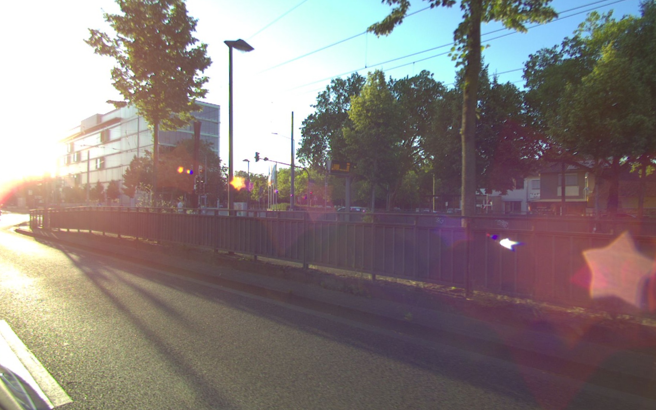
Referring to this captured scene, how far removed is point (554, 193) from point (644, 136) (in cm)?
4119

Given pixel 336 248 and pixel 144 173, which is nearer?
pixel 336 248

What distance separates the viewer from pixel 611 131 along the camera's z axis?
44.2 ft

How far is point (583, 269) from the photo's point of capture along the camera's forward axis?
379cm

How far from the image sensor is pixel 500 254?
439cm

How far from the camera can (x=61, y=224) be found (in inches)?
663

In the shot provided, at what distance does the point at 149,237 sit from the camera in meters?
10.8

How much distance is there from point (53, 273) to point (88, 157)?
2303 inches

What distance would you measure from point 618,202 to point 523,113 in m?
10.3

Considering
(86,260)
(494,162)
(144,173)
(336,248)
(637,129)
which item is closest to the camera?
(336,248)

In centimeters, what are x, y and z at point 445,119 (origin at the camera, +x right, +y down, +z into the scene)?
(886, -621, 2893)

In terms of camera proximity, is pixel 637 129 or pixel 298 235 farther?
pixel 637 129

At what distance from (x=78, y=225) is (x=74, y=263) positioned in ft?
21.1

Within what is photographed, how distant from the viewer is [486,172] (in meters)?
28.7

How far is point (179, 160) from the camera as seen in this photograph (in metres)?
69.6

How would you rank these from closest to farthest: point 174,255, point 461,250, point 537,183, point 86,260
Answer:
point 461,250, point 174,255, point 86,260, point 537,183

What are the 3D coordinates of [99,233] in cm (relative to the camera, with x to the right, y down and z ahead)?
(-827, 101, 1422)

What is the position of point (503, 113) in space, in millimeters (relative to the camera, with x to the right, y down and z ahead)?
(12020, -6065, 26270)

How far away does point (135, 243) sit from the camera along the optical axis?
11050 millimetres

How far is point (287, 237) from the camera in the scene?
6865 mm

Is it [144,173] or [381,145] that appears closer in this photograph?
[381,145]

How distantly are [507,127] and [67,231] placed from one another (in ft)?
86.9

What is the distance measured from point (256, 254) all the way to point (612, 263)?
18.3ft
